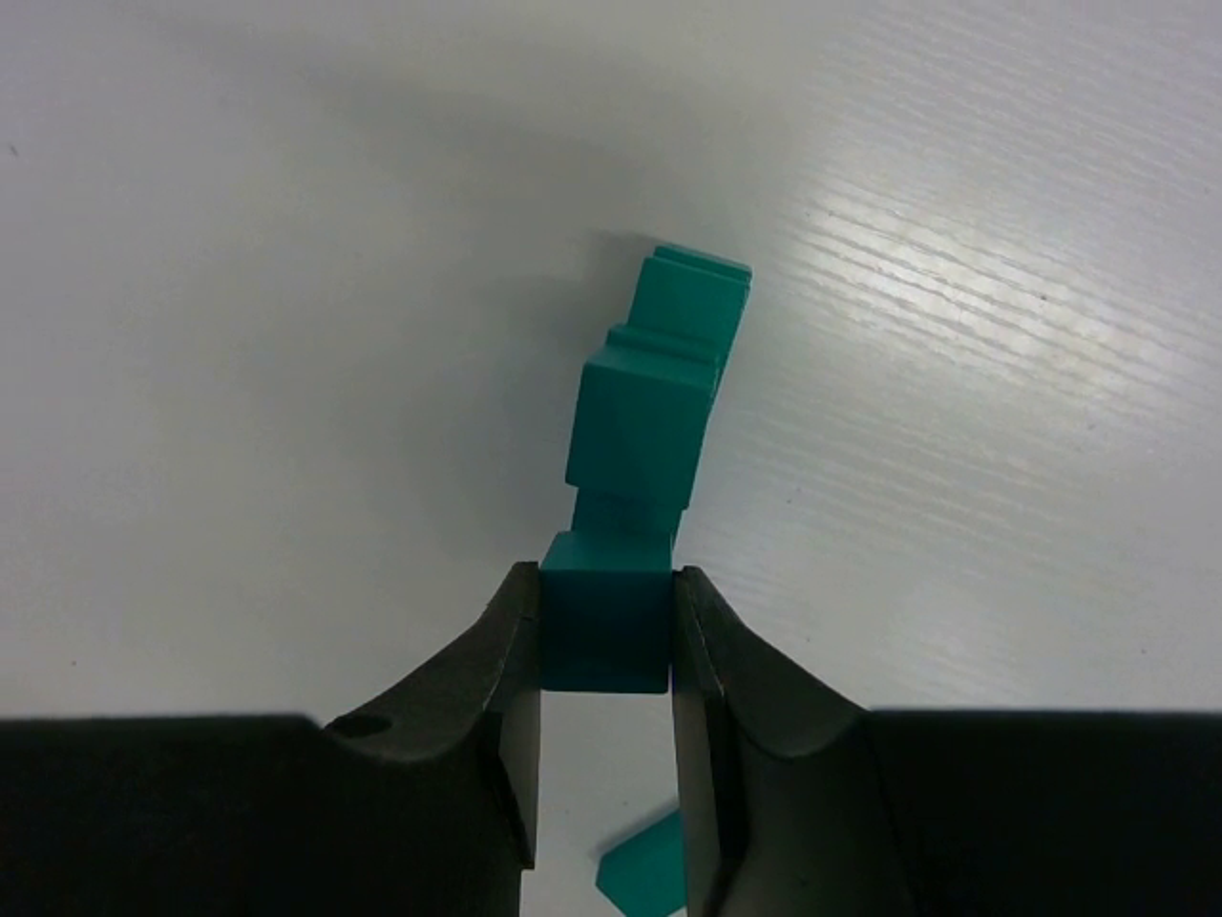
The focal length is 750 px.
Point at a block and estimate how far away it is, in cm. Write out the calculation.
Pixel: (604, 583)
Edges: (607, 533), (607, 692)
Size in the image = 692 - 533 = 159 px
Physical size ≈ 2.9 cm
Depth = focal length × physical size / size in the image = 750 × 2.9 / 159 = 13.7 cm
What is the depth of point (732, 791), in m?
0.071
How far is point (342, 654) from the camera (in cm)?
26.1
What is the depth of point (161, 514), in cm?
25.5
